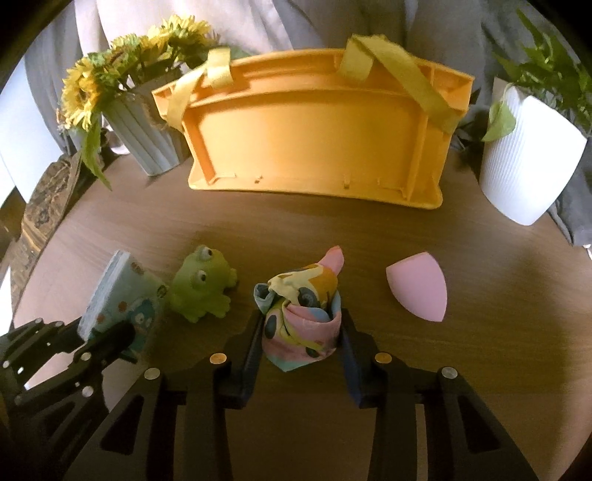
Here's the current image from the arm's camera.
how far away is the bunched pastel cloth at column 299, row 315 from the whole pink wedge-shaped sponge at column 418, row 286
Answer:
83 mm
Tell me the distance from the camera to the green frog toy at column 201, row 285.
Answer:
133 mm
how far is it pixel column 458, row 108 to the green frog toy at column 201, row 285
Answer:
216 mm
From where this photo was taken, how far away is the whole pink wedge-shaped sponge at column 418, row 286?
Answer:
133 mm
Does pixel column 379, row 211 fall at a range of less than 400 mm from the camera? Return a boolean.
Answer:
True
which is deeper the bunched pastel cloth at column 299, row 315 or pixel column 445, row 239
Answer:
Pixel column 445, row 239
Is it the case that pixel column 458, row 108 lies farther from the camera than pixel column 163, row 113? Return a boolean.
Answer:
False
